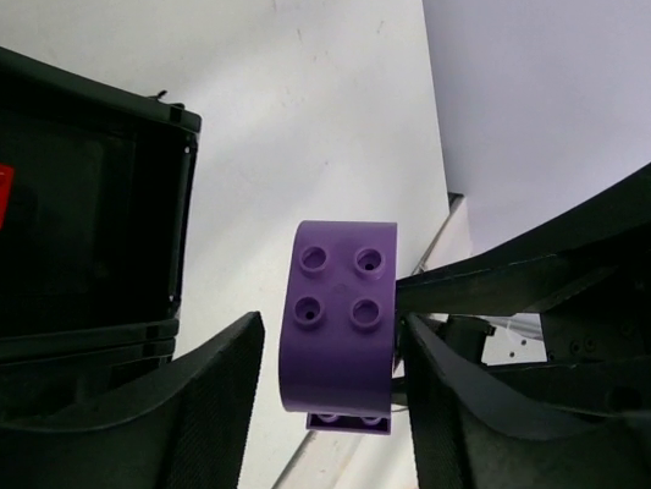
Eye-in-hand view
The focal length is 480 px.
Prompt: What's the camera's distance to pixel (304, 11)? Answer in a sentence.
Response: The camera depth at pixel (304, 11) is 43.3 centimetres.

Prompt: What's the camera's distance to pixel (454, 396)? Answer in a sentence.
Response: The camera depth at pixel (454, 396) is 8.1 centimetres.

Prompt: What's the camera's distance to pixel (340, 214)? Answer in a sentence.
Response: The camera depth at pixel (340, 214) is 52.5 centimetres.

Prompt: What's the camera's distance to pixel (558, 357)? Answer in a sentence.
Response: The camera depth at pixel (558, 357) is 18.3 centimetres.

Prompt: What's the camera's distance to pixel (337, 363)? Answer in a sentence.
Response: The camera depth at pixel (337, 363) is 12.5 centimetres.

